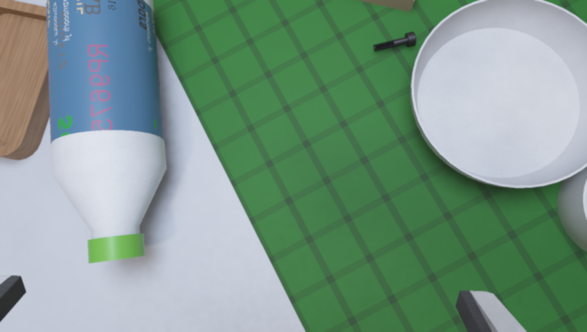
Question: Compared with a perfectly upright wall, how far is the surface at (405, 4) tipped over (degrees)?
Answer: 0 deg

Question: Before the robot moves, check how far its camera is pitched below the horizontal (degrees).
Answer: 80 deg

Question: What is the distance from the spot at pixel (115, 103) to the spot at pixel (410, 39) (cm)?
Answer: 19 cm

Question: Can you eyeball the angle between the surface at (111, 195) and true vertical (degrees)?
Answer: 53 deg

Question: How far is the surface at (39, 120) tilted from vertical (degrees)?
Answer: 0 deg

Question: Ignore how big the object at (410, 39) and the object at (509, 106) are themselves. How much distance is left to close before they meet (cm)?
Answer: 1 cm

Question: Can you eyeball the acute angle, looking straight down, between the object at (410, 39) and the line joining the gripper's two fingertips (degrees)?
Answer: 14 deg

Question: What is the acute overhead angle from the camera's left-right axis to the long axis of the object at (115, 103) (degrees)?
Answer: 82 deg

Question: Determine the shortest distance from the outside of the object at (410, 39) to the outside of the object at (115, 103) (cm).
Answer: 14 cm

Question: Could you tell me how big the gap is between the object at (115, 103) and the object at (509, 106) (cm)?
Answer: 15 cm

